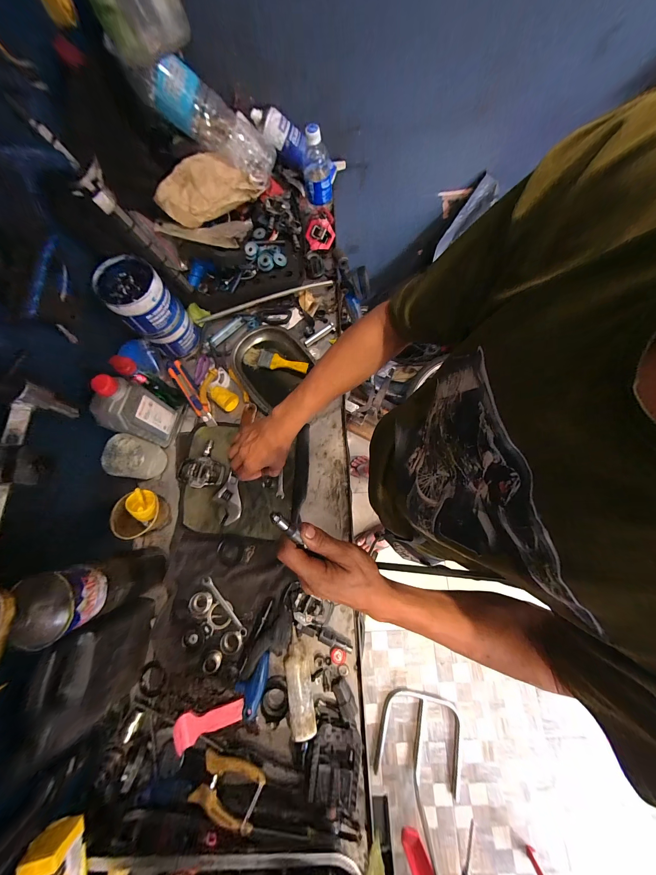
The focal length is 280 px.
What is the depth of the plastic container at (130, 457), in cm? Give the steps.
Edge pixels: (102, 451), (167, 464)
Real size ≈ 12.3 cm
Apparent size = sqrt((167 - 102)^2 + (464 - 451)^2) = 66 px
Distance = focal length * real size / apparent size = 280 * 12.3 / 66 = 52.2 cm
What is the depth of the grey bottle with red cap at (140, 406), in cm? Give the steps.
Edge pixels: (90, 385), (180, 414)
Real size ≈ 16.7 cm
Apparent size = sqrt((180 - 90)^2 + (414 - 385)^2) = 95 px
Distance = focal length * real size / apparent size = 280 * 16.7 / 95 = 49.2 cm
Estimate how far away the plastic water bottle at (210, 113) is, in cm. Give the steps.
Edge pixels: (140, 69), (268, 184)
Real size ≈ 35.4 cm
Apparent size = sqrt((268 - 140)^2 + (184 - 69)^2) = 172 px
Distance = focal length * real size / apparent size = 280 * 35.4 / 172 = 57.6 cm
